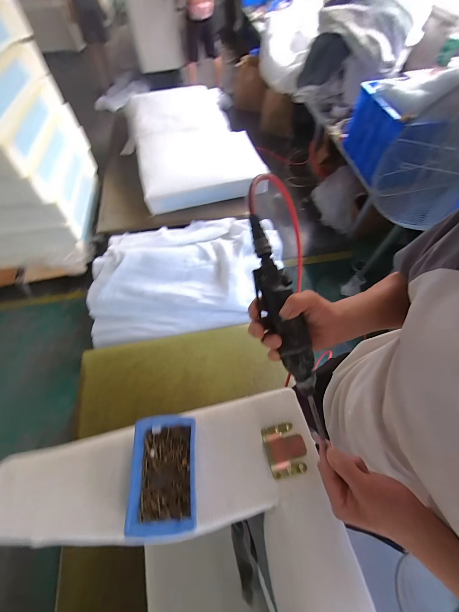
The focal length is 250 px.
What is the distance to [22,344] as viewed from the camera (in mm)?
1974

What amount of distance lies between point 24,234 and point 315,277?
2.287 meters

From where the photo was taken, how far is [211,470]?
383 mm

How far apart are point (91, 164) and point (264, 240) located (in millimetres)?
2420

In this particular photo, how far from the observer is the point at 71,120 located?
1.798 meters

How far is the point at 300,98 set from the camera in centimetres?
217.9

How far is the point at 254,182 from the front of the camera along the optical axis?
1990 mm

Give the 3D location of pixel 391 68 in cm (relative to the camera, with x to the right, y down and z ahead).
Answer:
(125.7, -184.0, 192.0)

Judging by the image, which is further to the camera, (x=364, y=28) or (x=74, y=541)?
(x=364, y=28)

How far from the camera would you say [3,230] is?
1.747m

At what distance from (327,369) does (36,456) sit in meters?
0.584

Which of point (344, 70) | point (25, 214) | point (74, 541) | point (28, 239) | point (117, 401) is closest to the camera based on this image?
point (74, 541)

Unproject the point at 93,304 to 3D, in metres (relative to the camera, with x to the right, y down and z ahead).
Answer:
(-0.917, -0.010, 1.671)

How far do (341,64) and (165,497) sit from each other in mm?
2977

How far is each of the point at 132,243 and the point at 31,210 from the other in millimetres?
663

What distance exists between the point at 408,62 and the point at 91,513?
293.7 cm

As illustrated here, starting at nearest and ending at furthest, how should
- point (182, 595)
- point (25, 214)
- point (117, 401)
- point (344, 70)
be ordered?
point (182, 595) → point (117, 401) → point (25, 214) → point (344, 70)

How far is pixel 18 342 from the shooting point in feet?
6.472

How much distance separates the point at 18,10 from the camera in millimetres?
1263

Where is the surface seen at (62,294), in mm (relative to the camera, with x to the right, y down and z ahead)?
(-1400, -94, 2086)

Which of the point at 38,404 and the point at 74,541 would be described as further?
the point at 38,404

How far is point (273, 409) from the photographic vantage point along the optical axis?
45.0 cm

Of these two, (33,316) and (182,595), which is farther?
(33,316)
